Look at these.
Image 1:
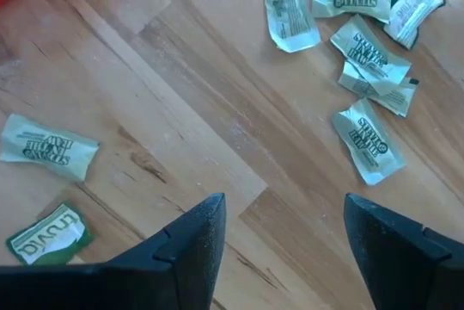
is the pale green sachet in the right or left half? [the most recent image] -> right
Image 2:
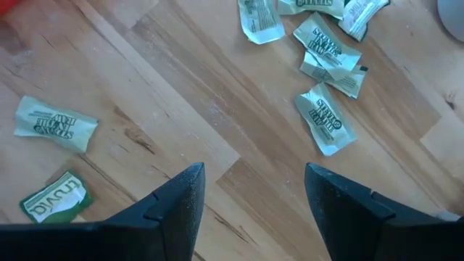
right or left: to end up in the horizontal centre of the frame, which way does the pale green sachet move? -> left
